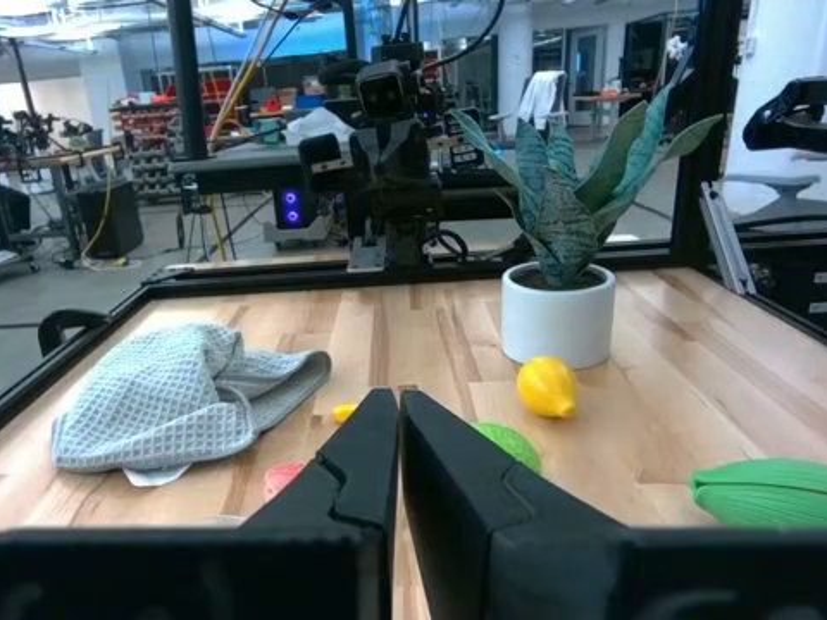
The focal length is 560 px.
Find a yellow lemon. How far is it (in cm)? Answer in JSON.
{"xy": [545, 378], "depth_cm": 41.9}
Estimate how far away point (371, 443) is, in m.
0.080
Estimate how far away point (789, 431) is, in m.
0.385
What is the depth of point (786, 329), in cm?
52.3
